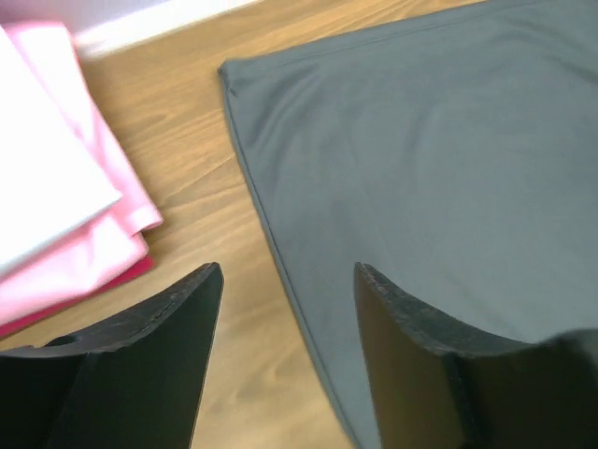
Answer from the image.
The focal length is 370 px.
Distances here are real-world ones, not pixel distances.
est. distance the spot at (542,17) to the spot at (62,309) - 52.7 cm.
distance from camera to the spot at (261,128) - 32.3 cm.
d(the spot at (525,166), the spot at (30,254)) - 40.6 cm.
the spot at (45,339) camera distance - 28.1 cm.
